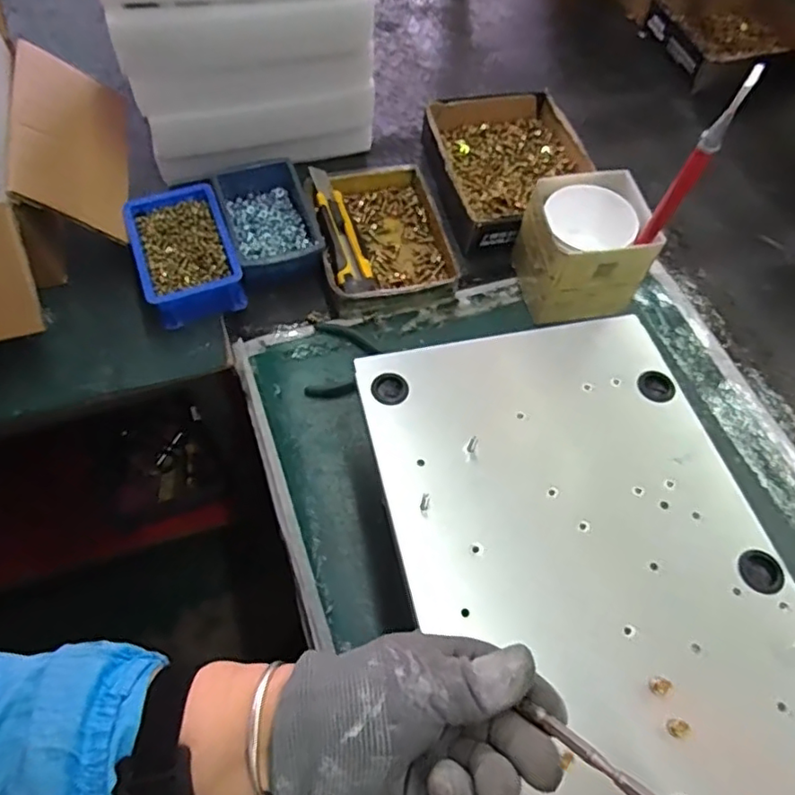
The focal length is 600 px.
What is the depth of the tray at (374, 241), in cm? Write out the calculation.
Opposite edges: (383, 167), (383, 315)
Actual span: about 16.8 cm
Span in pixels = 315 - 167 = 148 px
Distance from the camera = focal length * actual span / span in pixels = 600 * 16.8 / 148 = 68.1 cm
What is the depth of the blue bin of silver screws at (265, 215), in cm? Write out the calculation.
Opposite edges: (251, 165), (290, 276)
Actual span: about 13.6 cm
Span in pixels = sqrt((290 - 251)^2 + (276 - 165)^2) = 118 px
Distance from the camera = focal length * actual span / span in pixels = 600 * 13.6 / 118 = 69.2 cm
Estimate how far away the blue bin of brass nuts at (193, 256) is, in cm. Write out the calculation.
Opposite edges: (167, 190), (202, 318)
Actual span: about 14.7 cm
Span in pixels = sqrt((202 - 167)^2 + (318 - 190)^2) = 133 px
Distance from the camera = focal length * actual span / span in pixels = 600 * 14.7 / 133 = 66.3 cm
